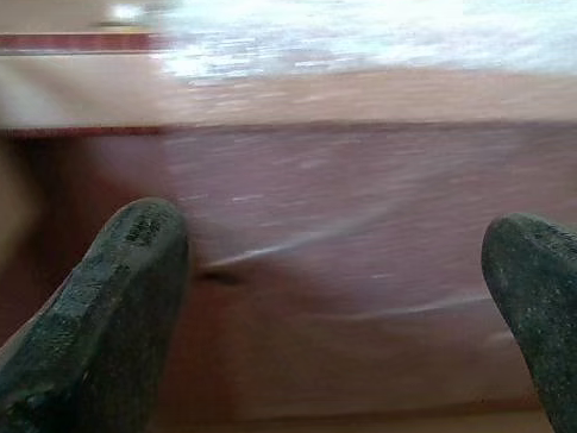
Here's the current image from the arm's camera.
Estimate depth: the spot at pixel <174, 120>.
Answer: Its depth is about 370mm.
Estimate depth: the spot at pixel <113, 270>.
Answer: Its depth is about 73mm.
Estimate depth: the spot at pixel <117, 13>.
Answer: Its depth is about 335mm.
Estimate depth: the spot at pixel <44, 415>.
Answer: Its depth is about 56mm.
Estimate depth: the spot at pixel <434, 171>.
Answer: Its depth is about 436mm.
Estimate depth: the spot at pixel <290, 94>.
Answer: Its depth is about 352mm.
